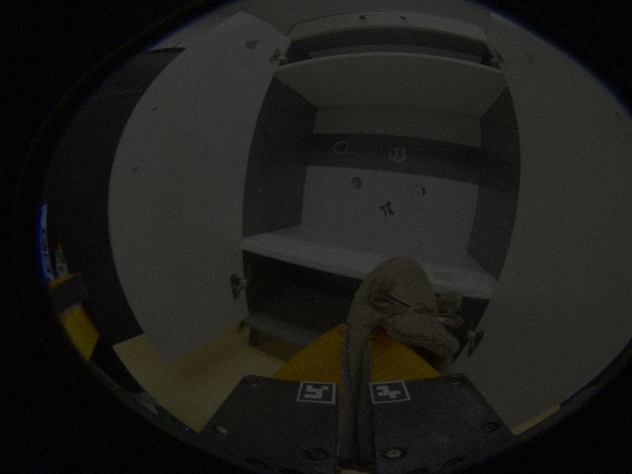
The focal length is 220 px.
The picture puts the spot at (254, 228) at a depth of 46 cm.
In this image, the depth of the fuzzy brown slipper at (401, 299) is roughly 13 cm.
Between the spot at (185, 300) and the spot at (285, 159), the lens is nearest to the spot at (185, 300).
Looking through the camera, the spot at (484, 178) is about 36 cm away.
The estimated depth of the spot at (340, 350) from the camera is 10 cm.
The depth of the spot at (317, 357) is 9 cm.
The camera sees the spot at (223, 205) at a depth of 35 cm.
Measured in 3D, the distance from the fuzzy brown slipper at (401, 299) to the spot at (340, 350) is 6 cm.
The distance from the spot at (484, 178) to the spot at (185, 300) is 68 cm.
